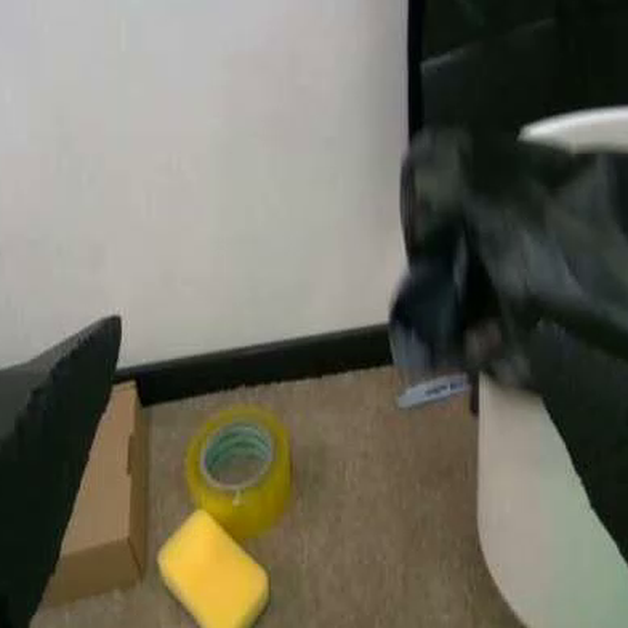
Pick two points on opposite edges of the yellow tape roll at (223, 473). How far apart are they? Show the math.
Actual span ≈ 12.0 cm
Opposite edges: (186, 473), (290, 473)
Span in pixels = 290 − 186 = 104 px
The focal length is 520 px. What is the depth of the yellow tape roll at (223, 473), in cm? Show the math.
Distance = focal length × actual span ÷ span in pixels = 520 × 12.0 ÷ 104 = 60.0 cm
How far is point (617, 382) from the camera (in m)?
0.095
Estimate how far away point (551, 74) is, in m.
0.547
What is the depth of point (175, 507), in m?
0.621
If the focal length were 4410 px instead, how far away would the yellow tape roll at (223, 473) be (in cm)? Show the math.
Distance = focal length × actual span ÷ span in pixels = 4410 × 12.0 ÷ 104 = 508.8 cm
